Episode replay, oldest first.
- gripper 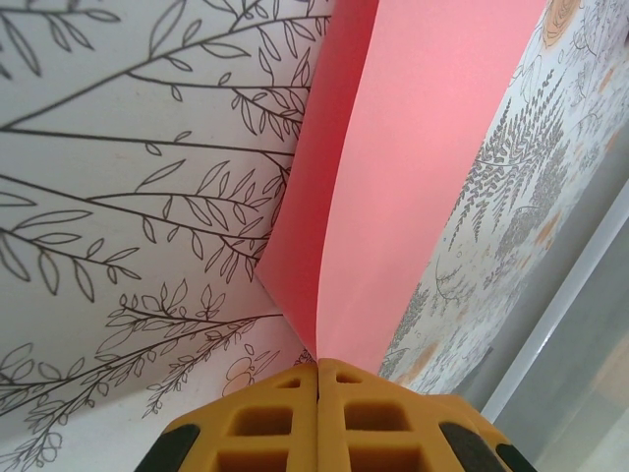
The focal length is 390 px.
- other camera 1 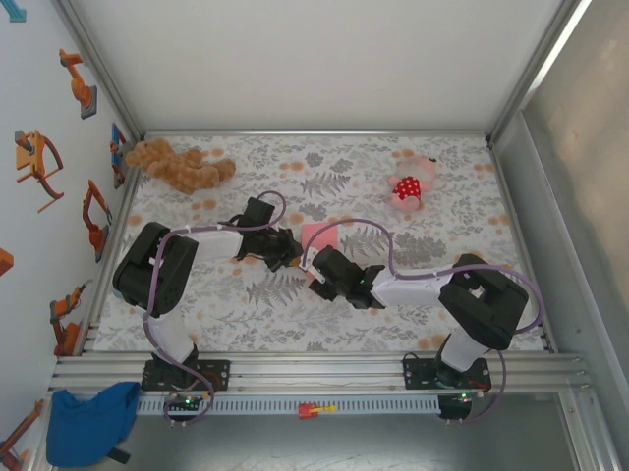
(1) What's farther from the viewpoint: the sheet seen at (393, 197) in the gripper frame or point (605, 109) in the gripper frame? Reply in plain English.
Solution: Comparing the sheet seen at (393, 197) in the gripper frame with point (605, 109) in the gripper frame, the object at greater depth is point (605, 109) in the gripper frame.
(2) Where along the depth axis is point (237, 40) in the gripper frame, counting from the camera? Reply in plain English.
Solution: The camera is separated from point (237, 40) in the gripper frame by 63 mm.
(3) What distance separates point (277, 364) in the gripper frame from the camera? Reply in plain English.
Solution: Point (277, 364) in the gripper frame is at a depth of 127 mm.
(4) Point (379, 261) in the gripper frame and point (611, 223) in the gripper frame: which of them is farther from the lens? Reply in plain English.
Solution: Between point (379, 261) in the gripper frame and point (611, 223) in the gripper frame, the one lying at greater depth is point (611, 223) in the gripper frame.
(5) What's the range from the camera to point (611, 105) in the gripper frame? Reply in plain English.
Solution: The distance from the camera to point (611, 105) in the gripper frame is 352 mm.
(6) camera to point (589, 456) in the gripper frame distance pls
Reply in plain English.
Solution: As far as I can tell, point (589, 456) in the gripper frame is 620 mm from the camera.
